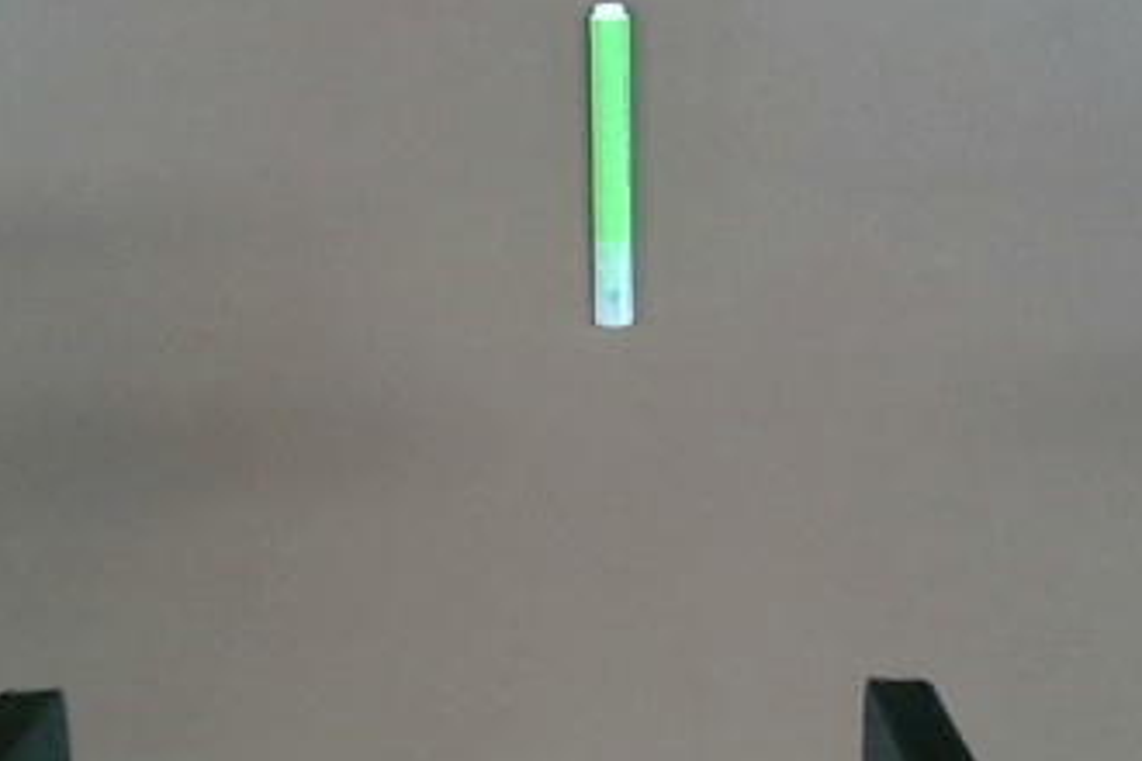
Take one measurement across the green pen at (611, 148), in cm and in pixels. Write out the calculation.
Real size ≈ 13.3 cm
Edges: (610, 5), (614, 326)
Size in pixels = √((614 - 610)² + (326 - 5)²) = 321 px
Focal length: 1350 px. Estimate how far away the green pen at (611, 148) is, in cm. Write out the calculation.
Depth = focal length × real size / size in pixels = 1350 × 13.3 / 321 = 55.9 cm
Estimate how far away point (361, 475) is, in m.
0.57
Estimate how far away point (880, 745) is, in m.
0.14
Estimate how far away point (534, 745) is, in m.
0.59
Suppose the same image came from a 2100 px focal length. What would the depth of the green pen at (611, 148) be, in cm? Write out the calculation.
Depth = focal length × real size / size in pixels = 2100 × 13.3 / 321 = 87.0 cm
